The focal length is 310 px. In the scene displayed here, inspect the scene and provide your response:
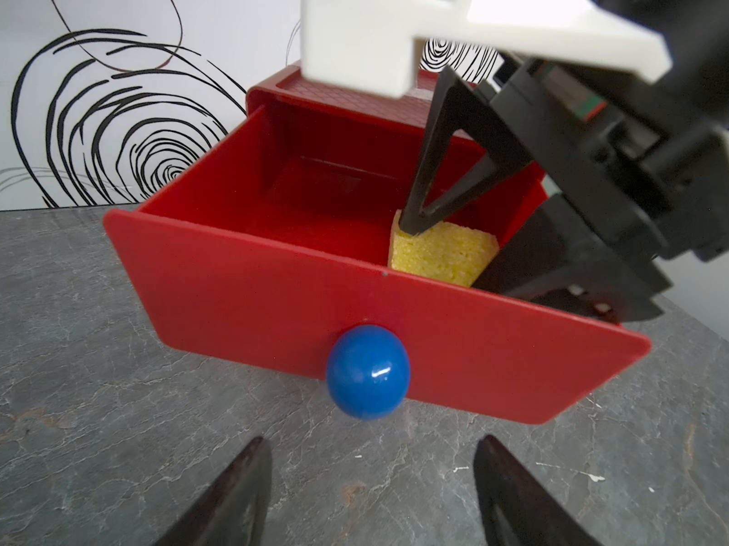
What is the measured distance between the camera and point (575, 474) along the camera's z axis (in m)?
0.280

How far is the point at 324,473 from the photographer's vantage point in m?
0.248

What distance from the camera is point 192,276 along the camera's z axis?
0.359 ft

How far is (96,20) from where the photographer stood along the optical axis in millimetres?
364

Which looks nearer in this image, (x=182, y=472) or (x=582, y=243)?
(x=582, y=243)

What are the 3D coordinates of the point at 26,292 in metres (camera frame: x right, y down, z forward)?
(-0.340, 0.019, 0.317)

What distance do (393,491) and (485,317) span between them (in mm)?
210

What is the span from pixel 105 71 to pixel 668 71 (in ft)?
1.779

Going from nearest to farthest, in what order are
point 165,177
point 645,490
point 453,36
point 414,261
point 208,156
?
point 453,36 → point 208,156 → point 414,261 → point 645,490 → point 165,177

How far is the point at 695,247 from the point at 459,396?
0.094 metres

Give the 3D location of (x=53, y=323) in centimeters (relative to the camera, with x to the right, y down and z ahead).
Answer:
(-29.6, 4.5, 29.9)

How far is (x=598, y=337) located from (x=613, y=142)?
64 millimetres

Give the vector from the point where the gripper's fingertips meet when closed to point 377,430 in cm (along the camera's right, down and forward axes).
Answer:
(1.0, 8.4, 18.5)

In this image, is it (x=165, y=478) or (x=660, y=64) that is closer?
(x=660, y=64)

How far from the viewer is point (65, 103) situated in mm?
391

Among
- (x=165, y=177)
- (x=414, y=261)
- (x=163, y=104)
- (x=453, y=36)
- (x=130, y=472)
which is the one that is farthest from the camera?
(x=165, y=177)

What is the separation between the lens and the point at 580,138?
0.083 metres

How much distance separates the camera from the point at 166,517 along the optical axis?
0.699 ft

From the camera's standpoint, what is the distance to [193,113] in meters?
0.458

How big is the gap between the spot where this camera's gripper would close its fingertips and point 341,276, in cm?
5.1

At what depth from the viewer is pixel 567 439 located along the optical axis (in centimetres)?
30.4

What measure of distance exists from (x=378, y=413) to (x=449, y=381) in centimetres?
4.0

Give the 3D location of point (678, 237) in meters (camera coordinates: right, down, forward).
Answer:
(0.091, -0.010, 0.086)

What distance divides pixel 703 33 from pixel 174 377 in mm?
359

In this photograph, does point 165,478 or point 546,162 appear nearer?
point 546,162

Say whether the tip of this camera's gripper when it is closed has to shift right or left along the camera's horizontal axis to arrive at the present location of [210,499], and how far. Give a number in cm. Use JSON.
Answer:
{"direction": "left", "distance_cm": 3.7}

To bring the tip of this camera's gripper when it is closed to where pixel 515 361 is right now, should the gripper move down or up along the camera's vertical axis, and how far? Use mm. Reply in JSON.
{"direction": "up", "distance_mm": 19}
